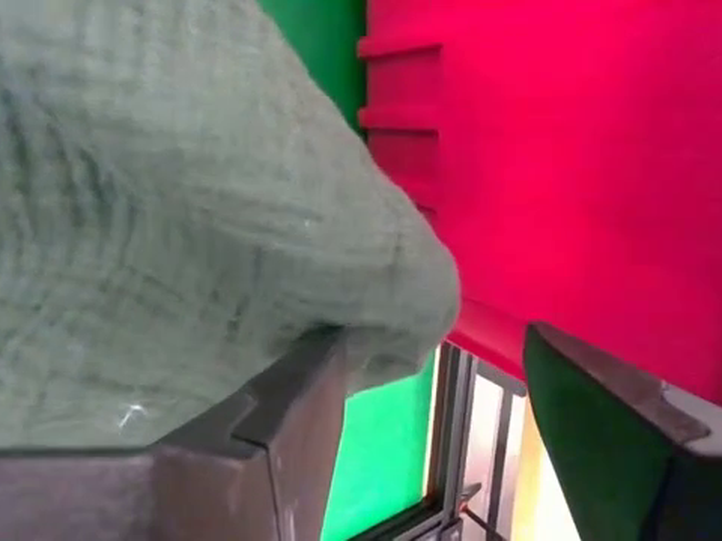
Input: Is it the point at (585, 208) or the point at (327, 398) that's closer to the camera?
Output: The point at (327, 398).
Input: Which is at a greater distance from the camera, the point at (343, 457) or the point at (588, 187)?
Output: The point at (343, 457).
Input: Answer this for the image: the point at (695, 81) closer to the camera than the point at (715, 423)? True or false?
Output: False.
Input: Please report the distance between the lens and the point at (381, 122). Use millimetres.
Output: 228 millimetres.
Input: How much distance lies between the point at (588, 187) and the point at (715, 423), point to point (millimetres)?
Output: 96 millimetres.
